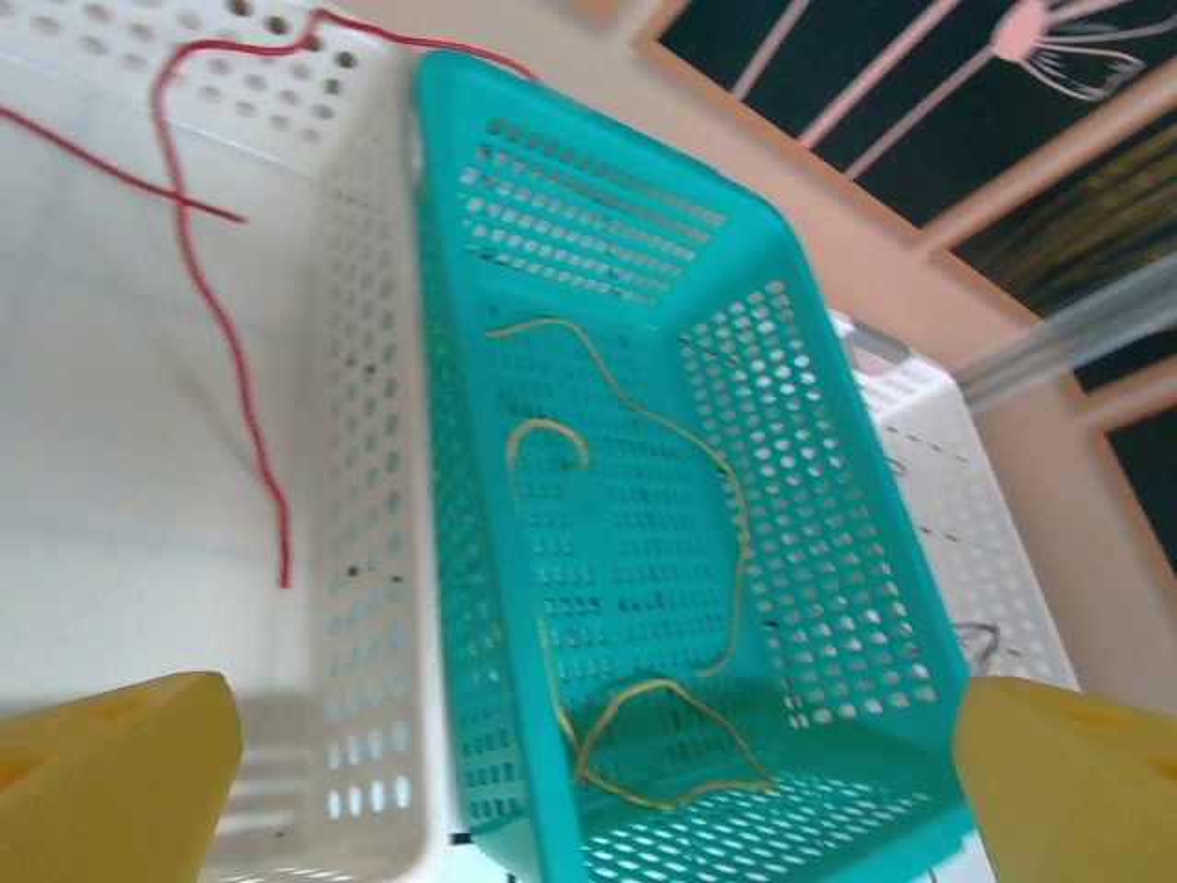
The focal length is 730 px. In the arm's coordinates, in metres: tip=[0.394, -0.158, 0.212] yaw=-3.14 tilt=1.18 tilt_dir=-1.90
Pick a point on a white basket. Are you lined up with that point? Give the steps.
White basket: pixel (137, 516)
Where the gripper would land if lowered straight down: (192, 841)
Offset right in the picture ≈ -0.048 m
Offset up in the picture ≈ 0.097 m
Picture right, in the arm's axes = (cos(yaw), sin(yaw)) = (cos(-3.14), sin(-3.14)) = (-1.000, -0.002)
Picture up, in the arm's axes = (-sin(yaw), cos(yaw)) = (0.002, -1.000)
Move = offset right × picture right + offset up × picture up = -0.048 × (-1.000, -0.002) + 0.097 × (0.002, -1.000) = (0.048, -0.097) m
New position = tip + move = (0.394, -0.158) + (0.048, -0.097) = (0.442, -0.255) m
Distance to move = √(0.048² + (-0.097)²) = 0.108 m
Lined up (within 0.02 m)? 0.108 ≥ 0.02, so no
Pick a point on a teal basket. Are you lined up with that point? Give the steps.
Teal basket: pixel (554, 212)
Where the gripper would land if lowered straight down: (192, 841)
Offset right in the picture ≈ 0.078 m
Offset up in the picture ≈ 0.299 m
Picture right, in the arm's axes = (cos(yaw), sin(yaw)) = (cos(-3.14), sin(-3.14)) = (-1.000, -0.002)
Picture up, in the arm's axes = (-sin(yaw), cos(yaw)) = (0.002, -1.000)
Move = offset right × picture right + offset up × picture up = 0.078 × (-1.000, -0.002) + 0.299 × (0.002, -1.000) = (-0.077, -0.299) m
New position = tip + move = (0.394, -0.158) + (-0.077, -0.299) = (0.317, -0.457) m
Distance to move = √((-0.077)² + (-0.299)²) = 0.309 m
Lined up (within 0.02 m)? 0.309 ≥ 0.02, so no
